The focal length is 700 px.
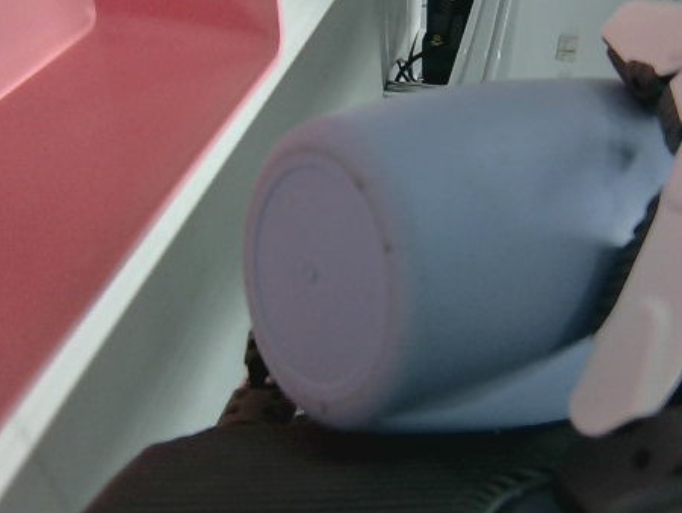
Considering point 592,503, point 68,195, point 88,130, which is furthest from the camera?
point 88,130

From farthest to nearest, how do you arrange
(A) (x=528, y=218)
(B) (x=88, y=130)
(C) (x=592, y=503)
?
1. (B) (x=88, y=130)
2. (A) (x=528, y=218)
3. (C) (x=592, y=503)

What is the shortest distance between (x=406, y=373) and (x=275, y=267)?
0.033 meters

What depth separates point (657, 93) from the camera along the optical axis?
0.423ft

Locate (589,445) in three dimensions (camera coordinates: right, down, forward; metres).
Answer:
(0.034, 0.026, 0.097)

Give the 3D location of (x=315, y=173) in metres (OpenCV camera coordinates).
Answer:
(-0.004, -0.014, 0.118)

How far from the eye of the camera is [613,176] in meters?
0.121

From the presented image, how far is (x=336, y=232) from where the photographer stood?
0.116 meters

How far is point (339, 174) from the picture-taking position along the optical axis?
11.4cm

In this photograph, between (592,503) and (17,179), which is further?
(17,179)

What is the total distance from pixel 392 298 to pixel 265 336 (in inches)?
1.33

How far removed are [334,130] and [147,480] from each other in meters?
0.060

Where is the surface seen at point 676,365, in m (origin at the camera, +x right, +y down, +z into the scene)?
(0.045, 0.015, 0.093)

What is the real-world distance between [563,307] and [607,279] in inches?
0.40

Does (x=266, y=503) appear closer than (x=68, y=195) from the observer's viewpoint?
Yes

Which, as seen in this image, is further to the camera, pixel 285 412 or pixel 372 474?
pixel 285 412

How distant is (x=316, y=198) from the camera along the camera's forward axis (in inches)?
4.68

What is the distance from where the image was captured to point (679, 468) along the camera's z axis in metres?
0.082

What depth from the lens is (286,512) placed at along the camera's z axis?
0.090 meters

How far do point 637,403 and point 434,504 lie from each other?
1.21 inches

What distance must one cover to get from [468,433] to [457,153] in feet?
0.157

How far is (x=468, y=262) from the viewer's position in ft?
0.359

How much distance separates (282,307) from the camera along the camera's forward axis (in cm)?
12.8
